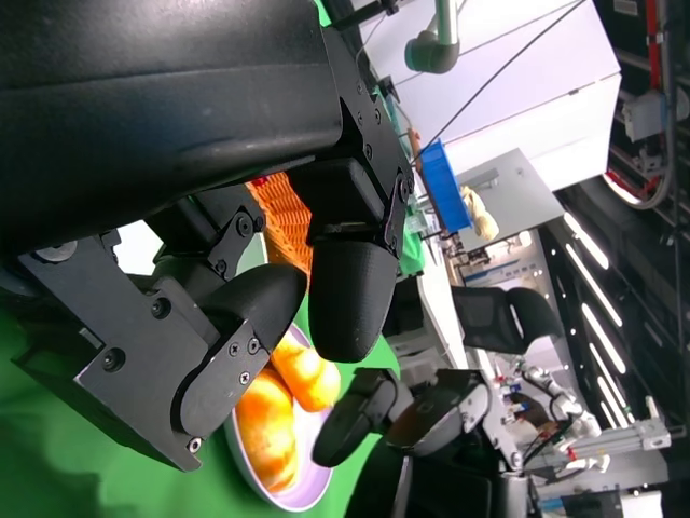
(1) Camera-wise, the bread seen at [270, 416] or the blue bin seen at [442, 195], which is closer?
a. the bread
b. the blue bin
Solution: a. the bread
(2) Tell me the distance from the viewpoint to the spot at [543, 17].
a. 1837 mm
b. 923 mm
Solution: a. 1837 mm
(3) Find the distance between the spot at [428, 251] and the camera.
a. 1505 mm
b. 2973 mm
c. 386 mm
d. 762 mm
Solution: a. 1505 mm
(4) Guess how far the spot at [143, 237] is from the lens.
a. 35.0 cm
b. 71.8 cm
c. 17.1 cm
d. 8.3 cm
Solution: a. 35.0 cm
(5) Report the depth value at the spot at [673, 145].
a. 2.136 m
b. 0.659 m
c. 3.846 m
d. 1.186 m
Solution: c. 3.846 m
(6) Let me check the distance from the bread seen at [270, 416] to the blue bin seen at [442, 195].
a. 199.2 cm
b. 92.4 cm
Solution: b. 92.4 cm
